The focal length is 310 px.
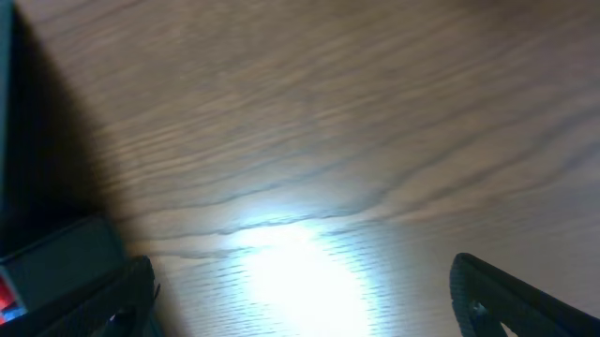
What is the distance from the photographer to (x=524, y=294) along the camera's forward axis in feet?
0.219

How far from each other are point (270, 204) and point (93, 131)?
5.90 inches

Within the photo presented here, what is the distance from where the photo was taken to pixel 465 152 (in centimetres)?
19.4

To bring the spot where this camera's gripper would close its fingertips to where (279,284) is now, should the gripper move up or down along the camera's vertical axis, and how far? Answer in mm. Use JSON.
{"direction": "down", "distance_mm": 59}

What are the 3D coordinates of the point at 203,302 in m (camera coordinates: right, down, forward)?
(-0.080, 0.117, 0.261)

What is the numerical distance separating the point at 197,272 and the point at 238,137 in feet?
0.404

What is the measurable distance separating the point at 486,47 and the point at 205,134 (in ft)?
0.617

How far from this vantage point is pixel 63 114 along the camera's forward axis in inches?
9.27

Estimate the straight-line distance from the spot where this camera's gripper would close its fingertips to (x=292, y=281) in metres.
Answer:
0.156

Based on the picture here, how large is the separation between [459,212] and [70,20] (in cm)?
30.3

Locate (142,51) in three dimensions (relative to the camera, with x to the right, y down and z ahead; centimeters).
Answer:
(-10.9, -8.1, 21.2)

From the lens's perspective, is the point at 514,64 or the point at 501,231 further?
the point at 501,231

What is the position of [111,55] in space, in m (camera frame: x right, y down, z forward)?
(-0.133, -0.080, 0.216)

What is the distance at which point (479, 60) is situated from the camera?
7.04 inches

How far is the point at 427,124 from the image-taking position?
19.3 cm

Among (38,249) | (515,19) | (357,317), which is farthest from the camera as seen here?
(357,317)

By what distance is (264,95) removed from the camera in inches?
8.08

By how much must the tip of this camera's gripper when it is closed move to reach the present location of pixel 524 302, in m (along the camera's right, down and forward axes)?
(0.048, -0.006, -0.031)

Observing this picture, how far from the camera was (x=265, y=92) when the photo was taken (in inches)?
8.06

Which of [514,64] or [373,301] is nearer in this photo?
[514,64]

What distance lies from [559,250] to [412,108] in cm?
13.7

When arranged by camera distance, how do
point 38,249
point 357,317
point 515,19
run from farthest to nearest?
1. point 357,317
2. point 38,249
3. point 515,19

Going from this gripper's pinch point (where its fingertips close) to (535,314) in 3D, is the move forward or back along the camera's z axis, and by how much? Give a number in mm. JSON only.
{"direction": "back", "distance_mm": 34}

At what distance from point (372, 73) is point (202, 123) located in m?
0.121

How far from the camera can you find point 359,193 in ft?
0.697

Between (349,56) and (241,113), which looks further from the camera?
(241,113)

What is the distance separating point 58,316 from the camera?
0.202ft
